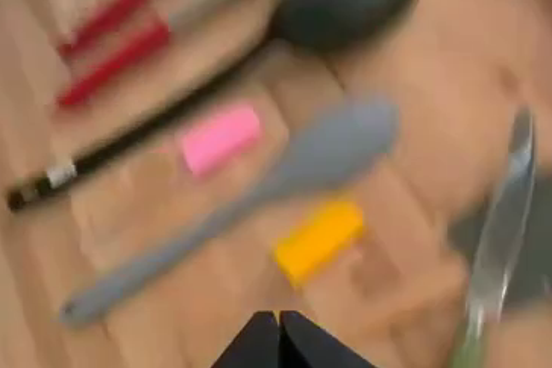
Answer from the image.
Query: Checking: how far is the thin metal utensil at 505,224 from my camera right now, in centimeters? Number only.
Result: 26.8
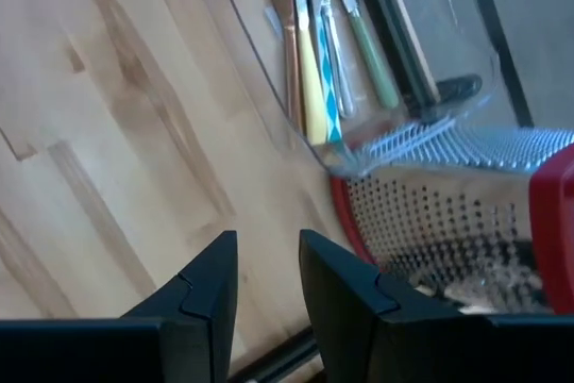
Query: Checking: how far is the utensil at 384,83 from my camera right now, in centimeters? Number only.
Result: 34.9
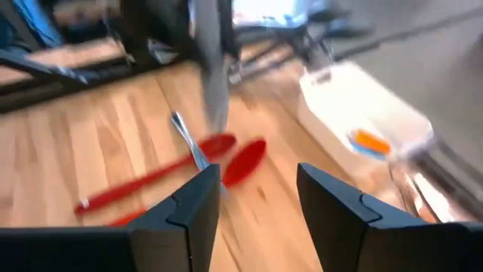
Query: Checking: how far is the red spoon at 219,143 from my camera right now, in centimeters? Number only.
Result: 43.3
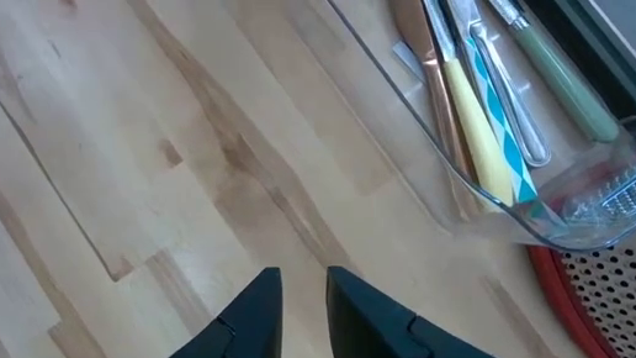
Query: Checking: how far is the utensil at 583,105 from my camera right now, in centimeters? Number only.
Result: 27.5
